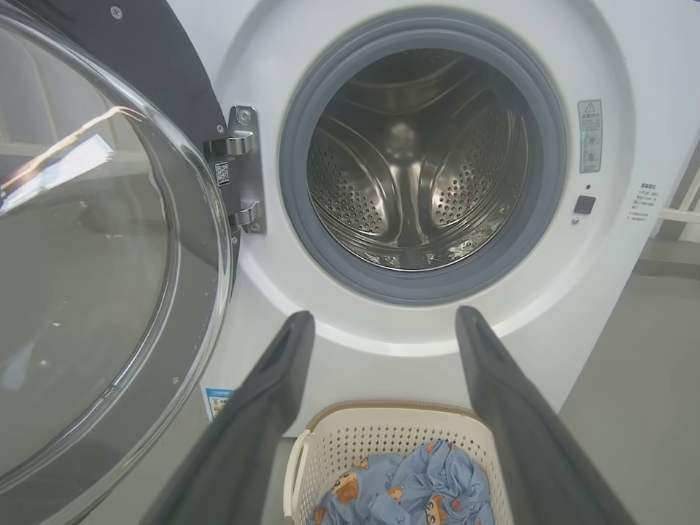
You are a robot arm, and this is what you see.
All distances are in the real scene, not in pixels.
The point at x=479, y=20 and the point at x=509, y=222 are 24.0 centimetres apart.
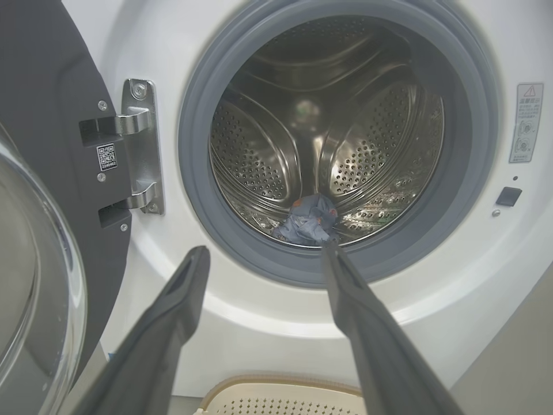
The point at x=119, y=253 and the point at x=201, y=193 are 9.8 centimetres apart.
